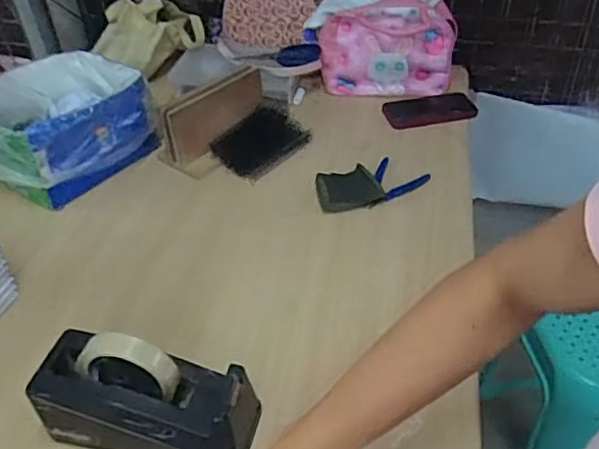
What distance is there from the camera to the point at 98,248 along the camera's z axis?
33.38 inches

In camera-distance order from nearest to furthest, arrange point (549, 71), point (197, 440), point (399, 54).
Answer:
point (197, 440)
point (399, 54)
point (549, 71)

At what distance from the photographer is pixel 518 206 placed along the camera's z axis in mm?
1461

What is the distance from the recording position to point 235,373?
0.587m

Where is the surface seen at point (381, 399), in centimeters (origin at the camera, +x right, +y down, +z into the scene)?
(6.0, 12.7, 43.4)

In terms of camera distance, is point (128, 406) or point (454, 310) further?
point (128, 406)

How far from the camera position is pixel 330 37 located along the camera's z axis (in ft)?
3.923

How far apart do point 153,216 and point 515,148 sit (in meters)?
0.920

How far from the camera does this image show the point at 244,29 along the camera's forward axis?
1.283 metres

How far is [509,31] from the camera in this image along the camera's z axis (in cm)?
130.4

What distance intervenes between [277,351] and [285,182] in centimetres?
34.4

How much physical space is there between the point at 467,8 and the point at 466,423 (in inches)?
38.68

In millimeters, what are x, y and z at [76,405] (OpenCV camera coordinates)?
(-208, 169, 583)

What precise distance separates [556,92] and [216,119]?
86.7cm

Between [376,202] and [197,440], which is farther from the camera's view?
[376,202]

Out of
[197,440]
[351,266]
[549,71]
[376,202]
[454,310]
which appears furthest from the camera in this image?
[549,71]

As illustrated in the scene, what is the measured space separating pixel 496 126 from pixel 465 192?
1.675ft

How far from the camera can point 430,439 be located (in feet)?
1.977

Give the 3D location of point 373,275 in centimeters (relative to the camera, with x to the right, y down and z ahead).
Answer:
(10.4, 6.9, 81.4)

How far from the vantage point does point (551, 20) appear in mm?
1284

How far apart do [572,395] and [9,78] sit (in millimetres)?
1091

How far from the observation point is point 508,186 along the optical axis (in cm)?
144.8

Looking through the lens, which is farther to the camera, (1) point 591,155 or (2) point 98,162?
(1) point 591,155
